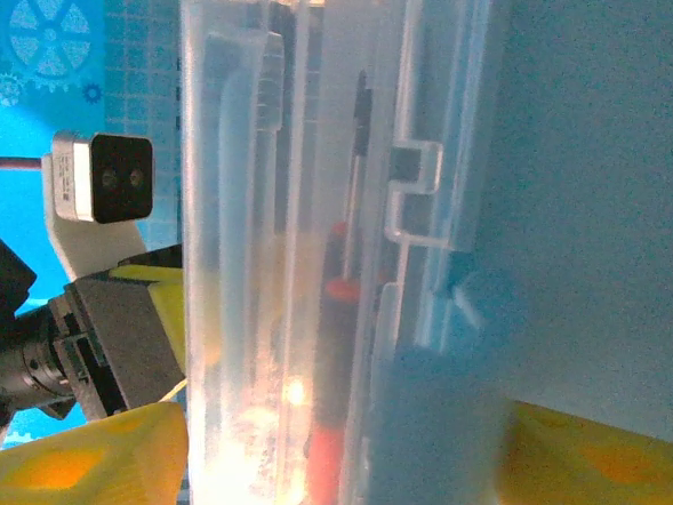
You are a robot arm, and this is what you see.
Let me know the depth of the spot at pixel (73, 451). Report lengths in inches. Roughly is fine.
3 inches.
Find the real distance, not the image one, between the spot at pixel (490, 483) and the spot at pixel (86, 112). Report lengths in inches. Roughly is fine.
30 inches.
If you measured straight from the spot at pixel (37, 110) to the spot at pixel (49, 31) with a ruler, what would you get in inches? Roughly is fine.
5 inches.
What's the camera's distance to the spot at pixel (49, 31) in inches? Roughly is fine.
25 inches.
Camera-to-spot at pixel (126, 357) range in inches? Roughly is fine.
6 inches.
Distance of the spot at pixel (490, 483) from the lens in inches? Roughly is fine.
3 inches.
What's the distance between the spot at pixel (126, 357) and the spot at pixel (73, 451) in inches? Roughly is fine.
4 inches.
